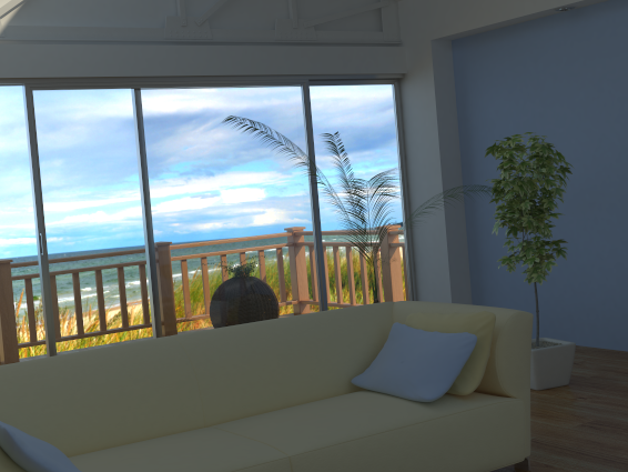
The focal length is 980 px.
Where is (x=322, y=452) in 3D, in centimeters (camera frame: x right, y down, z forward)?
(3, 73, 335)

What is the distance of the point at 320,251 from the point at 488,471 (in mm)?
3463

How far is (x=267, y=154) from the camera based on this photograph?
6.88 m

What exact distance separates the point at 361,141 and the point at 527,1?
1.65m

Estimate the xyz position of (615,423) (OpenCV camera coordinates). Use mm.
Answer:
(1392, 866, 4583)

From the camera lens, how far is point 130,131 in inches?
249

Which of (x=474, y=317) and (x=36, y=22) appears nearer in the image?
(x=474, y=317)

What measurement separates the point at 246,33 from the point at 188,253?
5.16ft

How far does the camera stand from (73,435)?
3.52 meters

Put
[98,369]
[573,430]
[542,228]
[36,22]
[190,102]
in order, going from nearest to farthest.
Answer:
[98,369]
[573,430]
[542,228]
[36,22]
[190,102]

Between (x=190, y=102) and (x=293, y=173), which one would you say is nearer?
(x=190, y=102)

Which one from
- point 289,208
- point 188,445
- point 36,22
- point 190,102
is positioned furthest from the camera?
point 289,208

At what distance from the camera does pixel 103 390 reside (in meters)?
3.63

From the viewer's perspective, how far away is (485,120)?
7107 mm

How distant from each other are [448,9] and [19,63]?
3.03 metres

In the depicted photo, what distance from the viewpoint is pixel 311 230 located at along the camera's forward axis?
7.07 meters

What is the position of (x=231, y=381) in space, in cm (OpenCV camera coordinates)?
(-33, 57, 389)

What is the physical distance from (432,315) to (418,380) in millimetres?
405

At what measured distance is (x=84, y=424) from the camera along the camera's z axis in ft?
11.6

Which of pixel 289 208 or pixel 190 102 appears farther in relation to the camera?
pixel 289 208

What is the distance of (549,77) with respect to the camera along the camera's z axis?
6559 mm

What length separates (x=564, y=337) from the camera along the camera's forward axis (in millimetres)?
6694

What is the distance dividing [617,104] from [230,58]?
254 centimetres
